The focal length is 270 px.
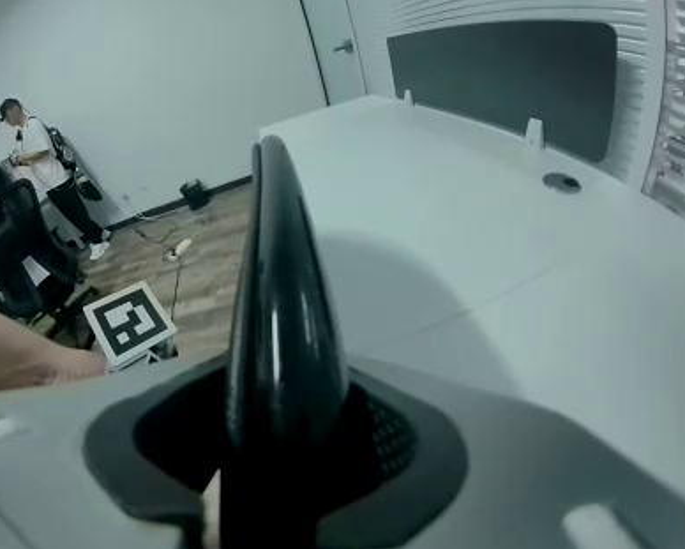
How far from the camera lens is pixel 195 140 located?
6.275 feet

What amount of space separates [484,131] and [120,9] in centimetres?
272.5

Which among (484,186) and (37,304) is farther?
(37,304)

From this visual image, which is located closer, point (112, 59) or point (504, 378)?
point (504, 378)

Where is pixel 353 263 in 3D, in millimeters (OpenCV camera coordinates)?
(15, -13, 353)

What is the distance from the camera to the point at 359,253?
0.366m

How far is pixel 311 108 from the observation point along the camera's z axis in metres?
2.023

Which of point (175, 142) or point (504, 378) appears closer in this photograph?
point (504, 378)

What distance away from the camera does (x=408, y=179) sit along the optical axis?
47.9 cm

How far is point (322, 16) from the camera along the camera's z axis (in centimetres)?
121.5

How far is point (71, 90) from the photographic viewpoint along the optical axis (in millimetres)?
1200

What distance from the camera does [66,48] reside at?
3.101ft

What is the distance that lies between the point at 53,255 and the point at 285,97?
2083mm

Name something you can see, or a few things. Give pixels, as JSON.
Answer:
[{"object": "person", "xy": [27, 150]}, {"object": "office chair", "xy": [0, 230]}, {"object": "white table", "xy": [558, 283]}]

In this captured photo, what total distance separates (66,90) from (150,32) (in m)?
1.019

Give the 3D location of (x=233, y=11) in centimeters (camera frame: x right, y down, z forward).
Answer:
(-74.2, -203.4, 132.1)

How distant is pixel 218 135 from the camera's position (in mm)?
1949

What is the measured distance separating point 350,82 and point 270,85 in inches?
35.47
